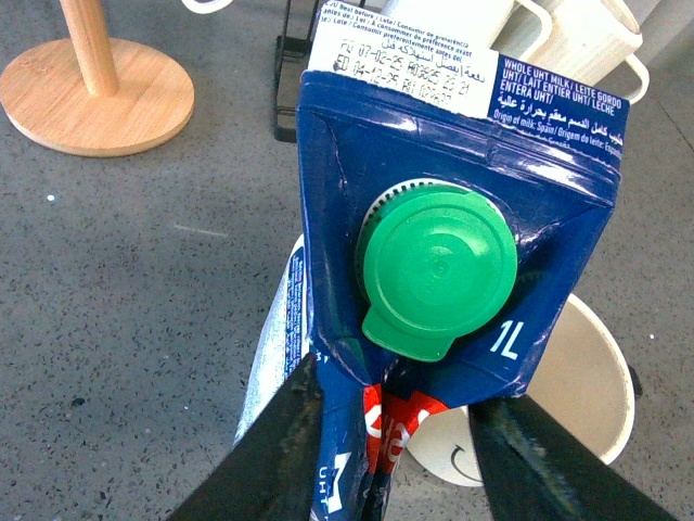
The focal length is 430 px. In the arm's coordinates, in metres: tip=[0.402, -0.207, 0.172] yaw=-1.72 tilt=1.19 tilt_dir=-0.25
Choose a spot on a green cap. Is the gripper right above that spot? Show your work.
Green cap: pixel (438, 269)
Where the gripper would land: (384, 358)
Offset right in the image ≈ 0.000 m
Offset up in the image ≈ 0.003 m
Image right, in the arm's axes = (cos(yaw), sin(yaw)) = (cos(-1.72), sin(-1.72)) = (-0.149, -0.989)
Image up, in the arm's axes = (-sin(yaw), cos(yaw)) = (0.989, -0.149)
Move = offset right · image right + offset up · image up = 0.000 · (-0.149, -0.989) + 0.003 · (0.989, -0.149) = (0.003, 0.000) m
Target = tip + move = (0.402, -0.207) + (0.003, 0.000) = (0.405, -0.207) m
Distance to move = √(0.003² + 0.000²) = 0.003 m
Lined up (within 0.02 m)? 0.003 < 0.02, so yes
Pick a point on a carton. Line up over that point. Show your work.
Carton: pixel (434, 173)
Where the gripper would land: (384, 358)
Offset right in the image ≈ -0.003 m
Offset up in the image ≈ 0.019 m
Image right, in the arm's axes = (cos(yaw), sin(yaw)) = (cos(-1.72), sin(-1.72)) = (-0.149, -0.989)
Image up, in the arm's axes = (-sin(yaw), cos(yaw)) = (0.989, -0.149)
Move = offset right · image right + offset up · image up = -0.003 · (-0.149, -0.989) + 0.019 · (0.989, -0.149) = (0.019, 0.000) m
Target = tip + move = (0.402, -0.207) + (0.019, 0.000) = (0.421, -0.207) m
Distance to move = √(0.019² + 0.000²) = 0.019 m
Already lined up (within 0.02 m)? 0.019 < 0.02, so yes
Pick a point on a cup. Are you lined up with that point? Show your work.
Cup: pixel (581, 380)
Where the gripper would land: (384, 358)
Offset right in the image ≈ 0.135 m
Offset up in the image ≈ 0.043 m, ignoring height (the point only appears below the landing spot because of the viewpoint)
Image right, in the arm's axes = (cos(yaw), sin(yaw)) = (cos(-1.72), sin(-1.72)) = (-0.149, -0.989)
Image up, in the arm's axes = (-sin(yaw), cos(yaw)) = (0.989, -0.149)
Move = offset right · image right + offset up · image up = 0.135 · (-0.149, -0.989) + 0.043 · (0.989, -0.149) = (0.022, -0.140) m
Target = tip + move = (0.402, -0.207) + (0.022, -0.140) = (0.424, -0.347) m
Distance to move = √(0.022² + (-0.140)²) = 0.142 m
Lined up (within 0.02 m)? 0.142 ≥ 0.02, so no
